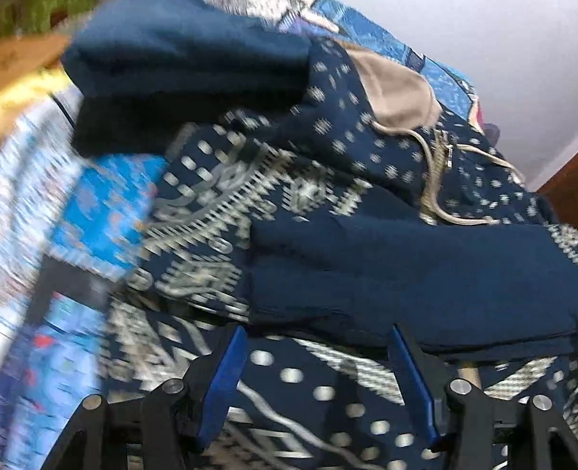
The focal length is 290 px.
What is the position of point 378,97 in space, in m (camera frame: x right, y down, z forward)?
(0.083, -0.133, 0.250)

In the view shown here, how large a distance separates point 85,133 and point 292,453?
0.314 metres

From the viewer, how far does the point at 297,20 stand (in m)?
0.456

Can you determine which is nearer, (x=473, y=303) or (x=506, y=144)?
(x=473, y=303)

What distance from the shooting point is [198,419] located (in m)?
0.063

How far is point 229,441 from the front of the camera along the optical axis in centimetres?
11.5

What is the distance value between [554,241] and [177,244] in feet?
1.160

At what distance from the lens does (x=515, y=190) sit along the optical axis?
10.15 inches

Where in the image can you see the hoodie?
(298, 214)

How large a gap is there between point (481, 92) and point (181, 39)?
1.717 m

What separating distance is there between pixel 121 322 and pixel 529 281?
0.979ft

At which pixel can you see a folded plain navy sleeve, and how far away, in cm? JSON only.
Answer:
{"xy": [422, 282], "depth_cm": 16.7}

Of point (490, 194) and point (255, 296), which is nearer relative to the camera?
point (255, 296)

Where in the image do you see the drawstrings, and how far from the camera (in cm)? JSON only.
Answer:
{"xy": [435, 175], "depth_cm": 23.4}

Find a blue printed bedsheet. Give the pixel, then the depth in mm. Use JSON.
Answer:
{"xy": [115, 205], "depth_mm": 220}

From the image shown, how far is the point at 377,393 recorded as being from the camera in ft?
0.456

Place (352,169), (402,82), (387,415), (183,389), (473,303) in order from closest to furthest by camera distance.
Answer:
1. (183,389)
2. (387,415)
3. (473,303)
4. (352,169)
5. (402,82)

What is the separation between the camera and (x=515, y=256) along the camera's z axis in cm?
19.0

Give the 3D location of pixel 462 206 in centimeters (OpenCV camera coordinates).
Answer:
(16.2, -3.0, 24.3)

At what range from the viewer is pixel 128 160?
25.5 cm

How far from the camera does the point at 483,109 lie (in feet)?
4.432
